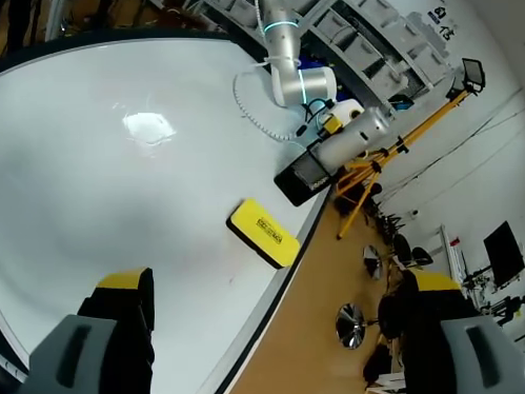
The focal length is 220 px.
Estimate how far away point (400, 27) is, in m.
1.312
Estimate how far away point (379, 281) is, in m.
1.865
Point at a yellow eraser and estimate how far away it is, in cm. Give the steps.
Location: (249, 221)
Endpoints: (237, 208), (293, 263)
Size in pixels = sqrt((293 - 237)^2 + (263 - 208)^2) = 78 px
True size: about 11.3 cm
Depth = focal length * true size / size in pixels = 220 * 11.3 / 78 = 31.9 cm
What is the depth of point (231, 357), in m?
0.191
